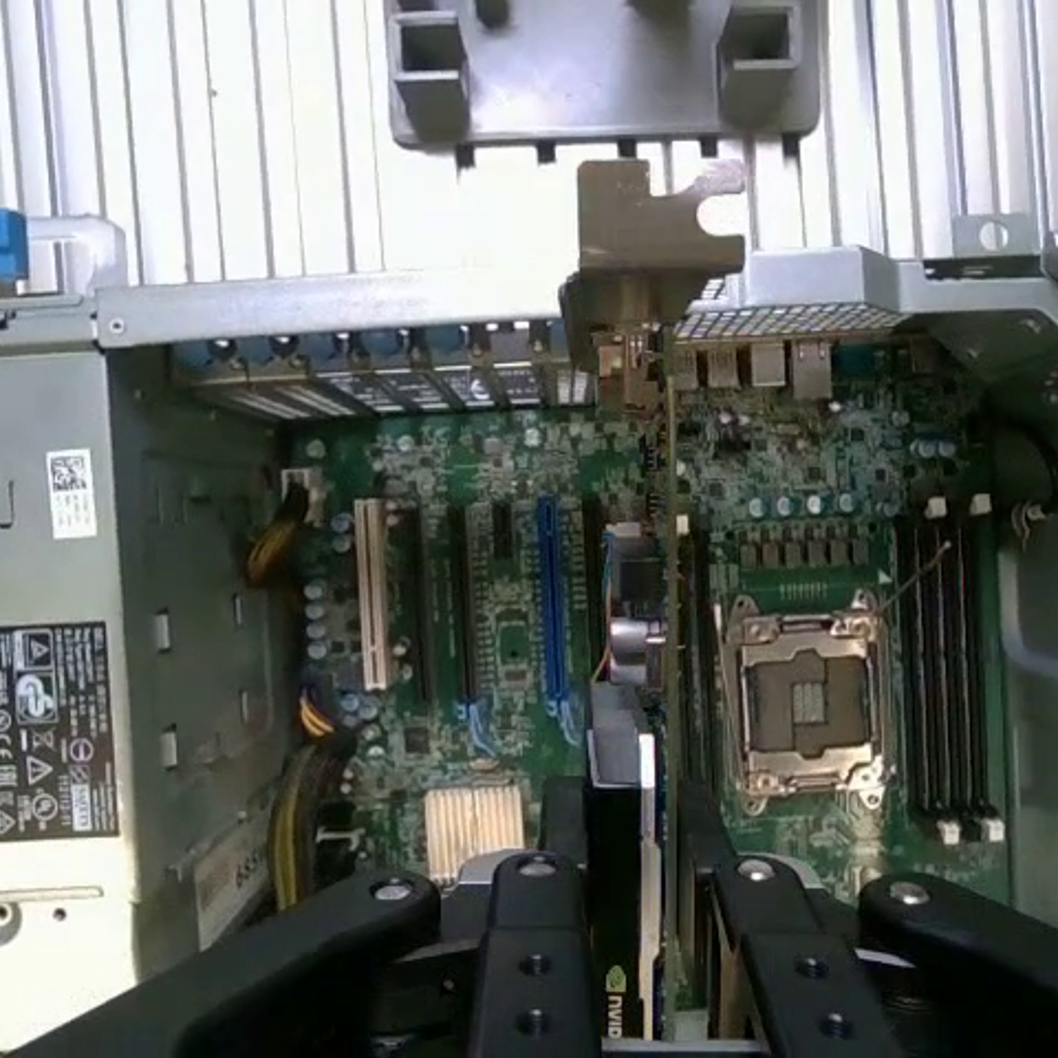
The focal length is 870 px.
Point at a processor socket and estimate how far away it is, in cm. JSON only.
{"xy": [807, 673], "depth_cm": 39.9}
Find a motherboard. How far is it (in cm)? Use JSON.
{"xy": [836, 527], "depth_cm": 39.9}
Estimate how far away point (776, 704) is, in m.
0.400
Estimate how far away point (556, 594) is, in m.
0.396
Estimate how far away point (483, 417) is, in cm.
40.0
